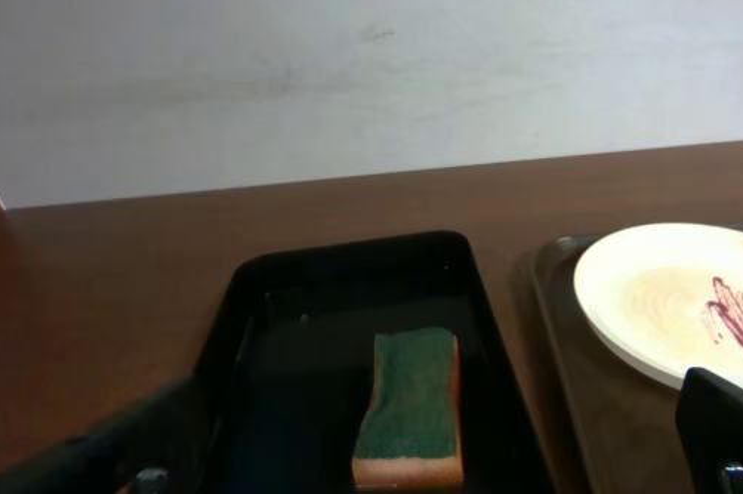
What left-right and up-down translation of the end effector aligns it with the sponge at <412, 404>, leaving depth alone?
0.017 meters left / 0.133 meters down
Is the black tray at <354, 258> left or right of the robot hand?
left
how far in front of the tool tip is the sponge at <412, 404>, along the approach
0.126 meters
find the forward offset of the black tray at <354, 258> from the fingertips along the gripper's axis
0.275 meters
